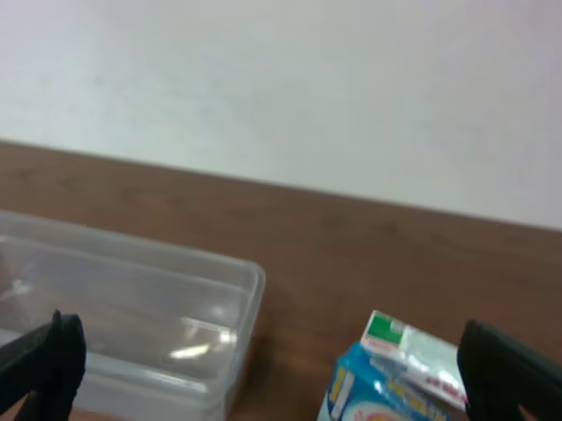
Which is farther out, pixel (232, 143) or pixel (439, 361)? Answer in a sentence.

Between pixel (232, 143) and pixel (439, 361), the object deeper in the scene is pixel (232, 143).

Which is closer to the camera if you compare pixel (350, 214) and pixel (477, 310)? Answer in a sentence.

For pixel (350, 214) versus pixel (477, 310), closer to the camera is pixel (477, 310).

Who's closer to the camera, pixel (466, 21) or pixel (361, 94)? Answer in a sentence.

Of pixel (466, 21) and pixel (361, 94), the camera is closer to pixel (466, 21).

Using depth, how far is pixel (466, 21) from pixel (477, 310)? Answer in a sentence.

A string stretched from pixel (466, 21) to pixel (477, 310) would measure 34.6cm.

